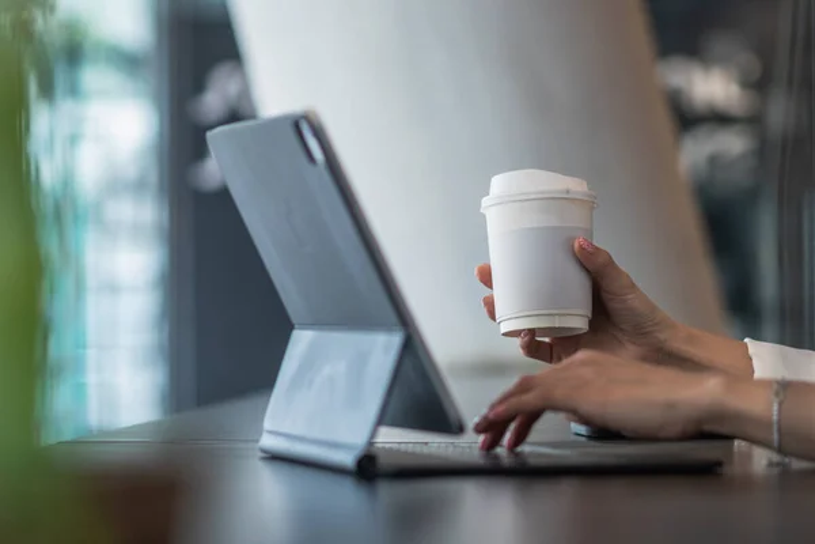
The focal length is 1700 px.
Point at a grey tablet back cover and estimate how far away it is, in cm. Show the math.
Pixel: (328, 299)
Endpoints: (265, 120), (363, 454)
Span in the image = √((363 - 265)² + (454 - 120)²) = 348 px
Real span ≈ 23.5 cm
Distance from the camera = focal length × real span / span in the image = 1700 × 23.5 / 348 = 114.8 cm
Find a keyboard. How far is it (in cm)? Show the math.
Pixel: (538, 449)
Endpoints: (375, 449), (701, 446)
Span in the image = √((701 - 375)² + (449 - 446)²) = 326 px
Real span ≈ 23.9 cm
Distance from the camera = focal length × real span / span in the image = 1700 × 23.9 / 326 = 124.6 cm
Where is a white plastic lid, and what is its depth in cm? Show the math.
Pixel: (535, 187)
Endpoints: (489, 188), (587, 187)
Span in the image = √((587 - 489)² + (188 - 187)²) = 98 px
Real span ≈ 7.4 cm
Distance from the camera = focal length × real span / span in the image = 1700 × 7.4 / 98 = 128.4 cm
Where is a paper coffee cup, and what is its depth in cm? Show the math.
Pixel: (539, 252)
Endpoints: (533, 170), (545, 336)
Span in the image = √((545 - 533)² + (336 - 170)²) = 166 px
Real span ≈ 12.6 cm
Distance from the camera = focal length × real span / span in the image = 1700 × 12.6 / 166 = 129.0 cm
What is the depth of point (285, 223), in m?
1.181
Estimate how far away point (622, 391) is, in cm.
119.3
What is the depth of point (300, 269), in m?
1.196
